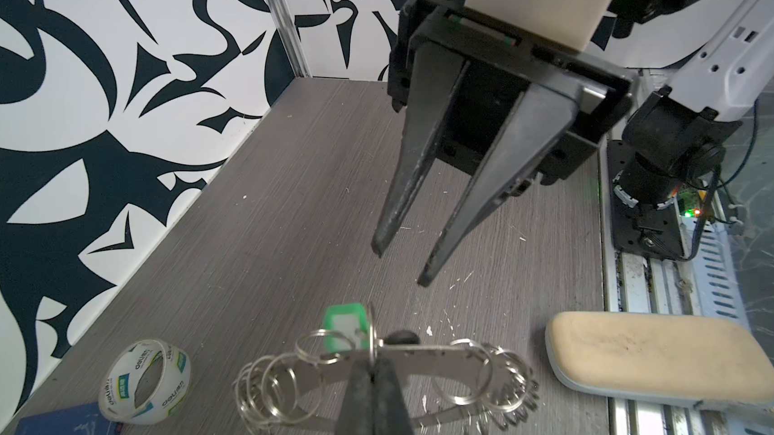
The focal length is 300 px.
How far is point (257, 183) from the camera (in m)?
0.620
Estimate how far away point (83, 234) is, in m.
0.494
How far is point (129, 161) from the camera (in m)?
0.537
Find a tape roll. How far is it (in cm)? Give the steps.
Location: (162, 404)
Endpoints: (108, 370), (184, 397)
Span in the image = sqrt((184 - 108)**2 + (397 - 370)**2) = 81 px
True span ~ 10.2 cm
Depth = focal length * true span / span in the image = 300 * 10.2 / 81 = 37.8 cm
